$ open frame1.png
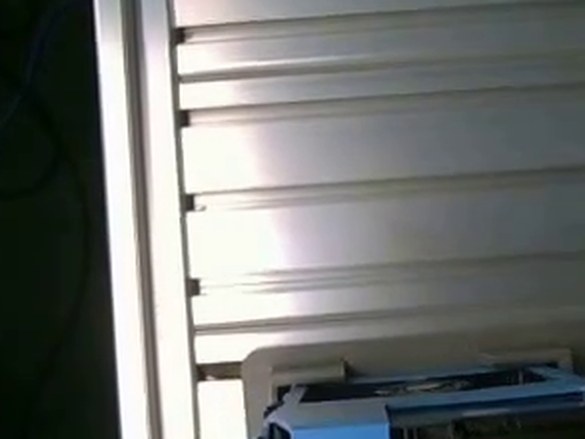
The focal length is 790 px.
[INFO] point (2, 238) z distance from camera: 1208 mm
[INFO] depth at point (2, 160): 1223 mm
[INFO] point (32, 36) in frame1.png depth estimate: 1242 mm
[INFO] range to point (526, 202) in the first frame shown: 358 mm
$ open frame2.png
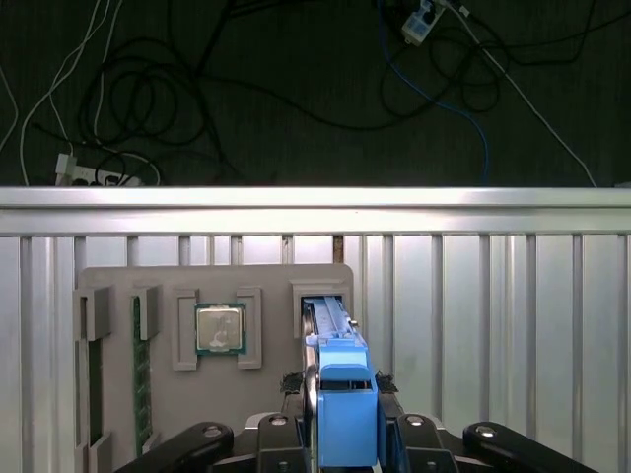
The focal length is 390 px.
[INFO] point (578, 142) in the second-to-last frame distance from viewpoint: 359 mm
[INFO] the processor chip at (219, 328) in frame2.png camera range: 279 mm
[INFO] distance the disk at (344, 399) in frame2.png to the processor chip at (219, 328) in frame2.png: 168 mm
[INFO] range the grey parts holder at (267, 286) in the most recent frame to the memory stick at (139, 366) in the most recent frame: 104 mm
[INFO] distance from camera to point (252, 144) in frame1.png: 371 mm
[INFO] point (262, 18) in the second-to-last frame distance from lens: 377 mm
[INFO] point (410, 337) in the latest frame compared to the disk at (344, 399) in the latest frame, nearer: the disk at (344, 399) in the latest frame
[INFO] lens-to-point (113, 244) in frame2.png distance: 294 mm
